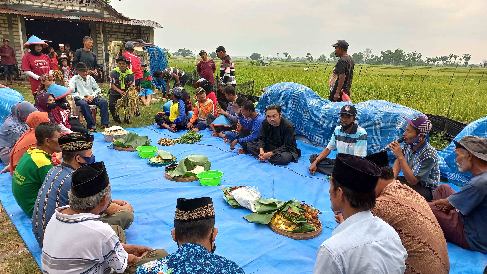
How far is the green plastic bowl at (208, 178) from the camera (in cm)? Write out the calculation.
Opposite edges: (196, 175), (222, 176)
Physical span ≈ 35.9 cm
Span in the image = √((222 − 196)² + (176 − 175)²) = 26 px
Focal length ≈ 290 px
Depth = focal length × physical span ÷ span in the image = 290 × 35.9 ÷ 26 = 400.4 cm
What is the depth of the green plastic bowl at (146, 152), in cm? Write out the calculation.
Opposite edges: (135, 149), (157, 148)
Physical span ≈ 38.0 cm
Span in the image = √((157 − 135)² + (149 − 148)²) = 22 px
Depth = focal length × physical span ÷ span in the image = 290 × 38.0 ÷ 22 = 500.9 cm
